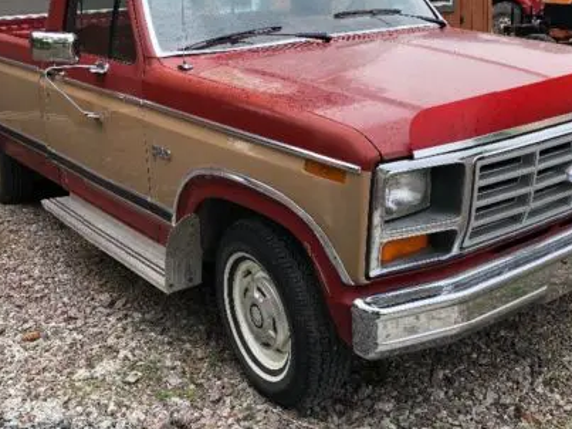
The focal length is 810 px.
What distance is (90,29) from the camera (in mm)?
4459

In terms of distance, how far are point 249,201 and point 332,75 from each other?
2.08ft

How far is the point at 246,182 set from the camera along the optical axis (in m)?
3.18

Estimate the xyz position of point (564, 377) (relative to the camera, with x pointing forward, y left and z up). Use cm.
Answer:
(360, -124, -72)

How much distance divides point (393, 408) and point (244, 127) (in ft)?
4.43

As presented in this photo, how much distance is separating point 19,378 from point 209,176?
4.43 feet

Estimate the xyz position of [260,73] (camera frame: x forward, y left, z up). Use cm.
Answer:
(346, 11, 60)

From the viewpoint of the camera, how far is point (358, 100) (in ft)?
9.82

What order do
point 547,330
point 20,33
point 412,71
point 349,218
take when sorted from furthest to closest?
point 20,33
point 547,330
point 412,71
point 349,218

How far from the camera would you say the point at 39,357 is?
4.00 m

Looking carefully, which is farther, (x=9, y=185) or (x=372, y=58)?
(x=9, y=185)

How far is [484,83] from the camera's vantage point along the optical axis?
3.17 meters

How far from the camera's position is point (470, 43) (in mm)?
4004

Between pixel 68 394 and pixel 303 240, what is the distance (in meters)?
1.41

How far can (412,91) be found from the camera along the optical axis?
3072 mm

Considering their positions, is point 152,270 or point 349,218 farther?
point 152,270

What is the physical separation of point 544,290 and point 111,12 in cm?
254

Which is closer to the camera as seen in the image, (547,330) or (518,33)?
(547,330)

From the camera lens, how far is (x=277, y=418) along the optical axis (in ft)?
11.2

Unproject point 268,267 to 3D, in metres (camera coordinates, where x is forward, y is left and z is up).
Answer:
(3.20, 0.07, -0.21)

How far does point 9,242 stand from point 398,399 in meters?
3.24

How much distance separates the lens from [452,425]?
332 cm

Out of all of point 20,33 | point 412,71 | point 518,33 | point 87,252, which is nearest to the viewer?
point 412,71
